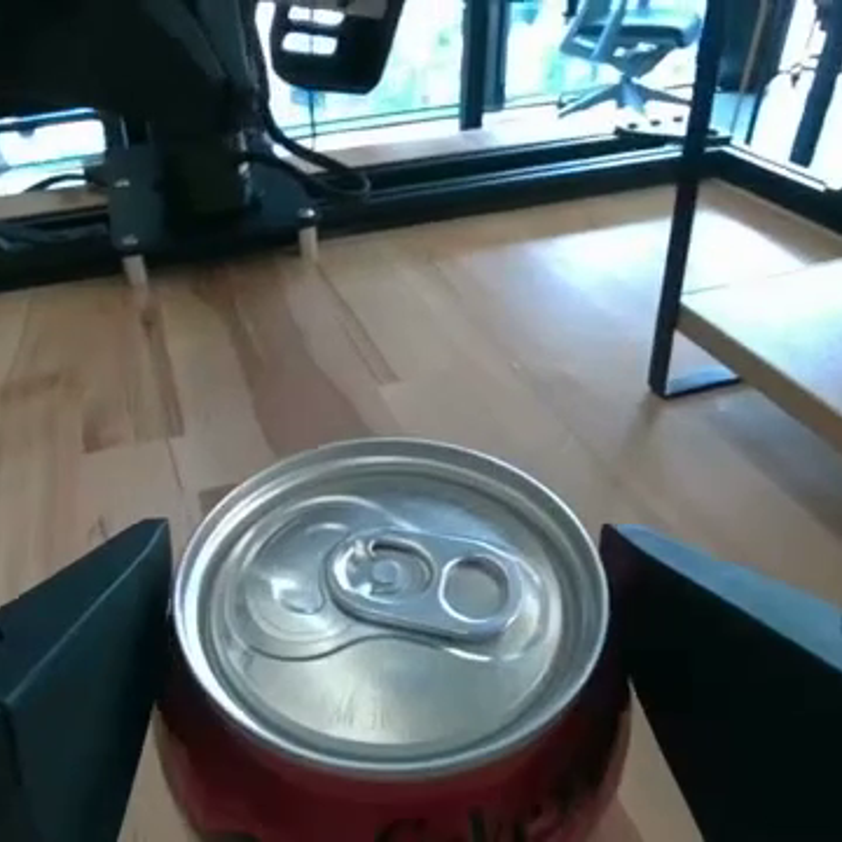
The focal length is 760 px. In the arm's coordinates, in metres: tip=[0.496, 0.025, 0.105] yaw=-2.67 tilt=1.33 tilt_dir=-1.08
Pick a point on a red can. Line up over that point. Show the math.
Red can: at (389, 632)
Spot straight below the gripper: (408, 556)
Offset right in the image ~ -0.004 m
Offset up in the image ~ -0.018 m
Image right, in the arm's axes = (cos(yaw), sin(yaw)) = (cos(-2.67), sin(-2.67)) = (-0.891, -0.454)
Image up, in the arm's axes = (-sin(yaw), cos(yaw)) = (0.454, -0.891)
Move = offset right * image right + offset up * image up = -0.004 * (-0.891, -0.454) + (-0.018) * (0.454, -0.891) = (-0.005, 0.018) m
Target = tip + move = (0.496, 0.025) + (-0.005, 0.018) = (0.491, 0.043) m
Distance to move = sqrt((-0.005)**2 + 0.018**2) = 0.019 m
Already lined up (within 0.02 m)? 0.019 < 0.02, so yes
